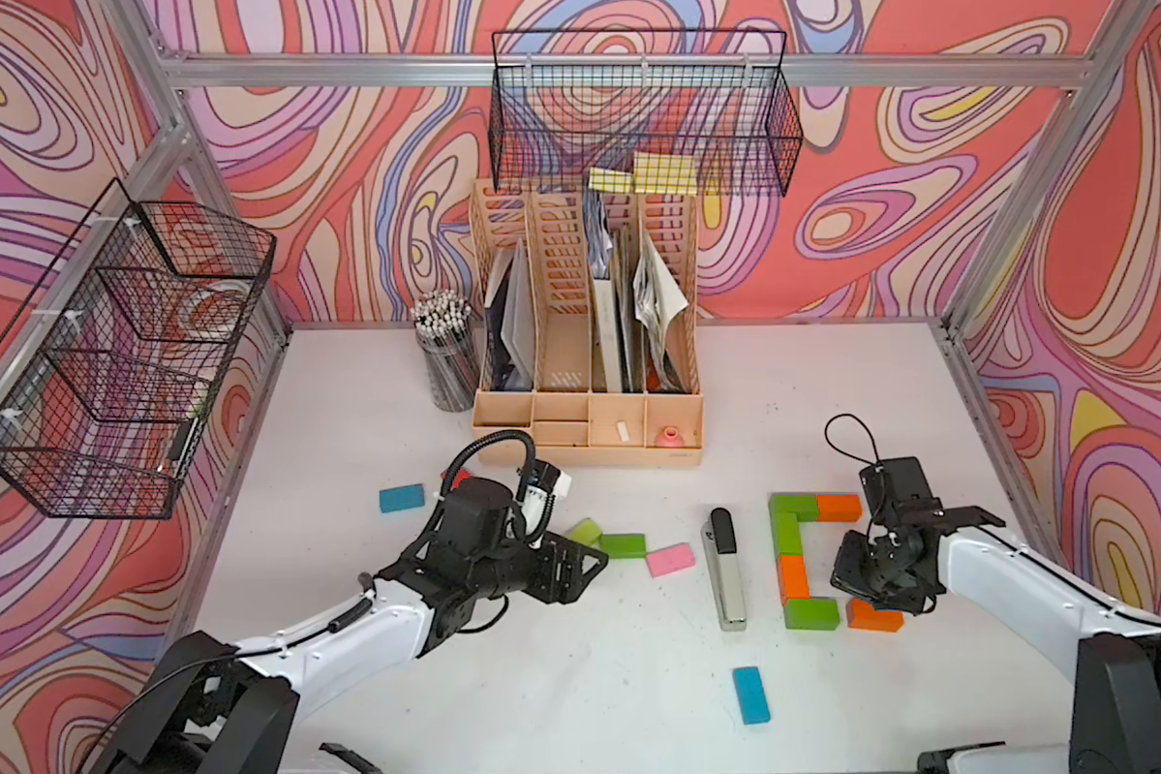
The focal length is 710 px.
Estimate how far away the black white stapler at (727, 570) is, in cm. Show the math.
Physical size ~ 15.6 cm
Endpoints: (718, 507), (736, 633)
Size in pixels = sqrt((736 - 718)**2 + (633 - 507)**2) = 127 px
Depth = focal length * physical size / size in pixels = 710 * 15.6 / 127 = 87.2 cm
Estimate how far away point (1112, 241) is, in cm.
88.2
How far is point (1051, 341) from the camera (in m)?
1.03
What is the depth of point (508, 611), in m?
0.78
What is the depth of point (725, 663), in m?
0.88
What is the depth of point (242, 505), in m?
1.02
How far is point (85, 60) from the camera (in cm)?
79.7
